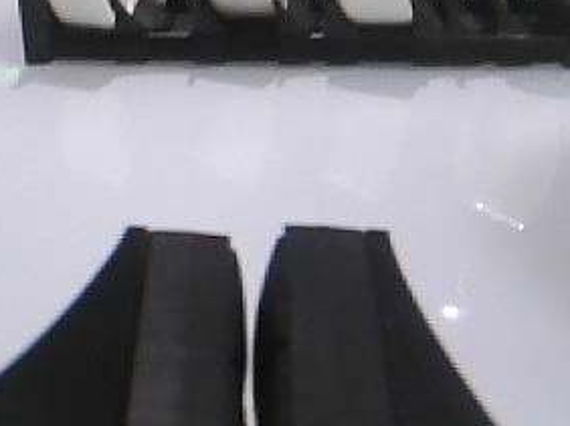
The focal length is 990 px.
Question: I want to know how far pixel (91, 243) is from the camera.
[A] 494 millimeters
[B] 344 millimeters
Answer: A

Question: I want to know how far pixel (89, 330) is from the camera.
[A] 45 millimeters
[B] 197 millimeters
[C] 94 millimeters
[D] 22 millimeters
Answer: C

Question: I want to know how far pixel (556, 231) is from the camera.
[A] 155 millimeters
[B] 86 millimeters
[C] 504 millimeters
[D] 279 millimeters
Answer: C

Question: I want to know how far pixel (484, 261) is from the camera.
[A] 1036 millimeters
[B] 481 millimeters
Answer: B

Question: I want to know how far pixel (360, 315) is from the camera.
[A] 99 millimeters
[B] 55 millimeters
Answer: A

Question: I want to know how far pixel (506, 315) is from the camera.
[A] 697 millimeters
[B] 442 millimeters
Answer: B

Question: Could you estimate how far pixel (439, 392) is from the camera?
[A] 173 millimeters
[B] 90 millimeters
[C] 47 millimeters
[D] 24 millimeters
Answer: B

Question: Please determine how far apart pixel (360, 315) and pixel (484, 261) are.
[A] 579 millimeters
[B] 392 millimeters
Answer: B

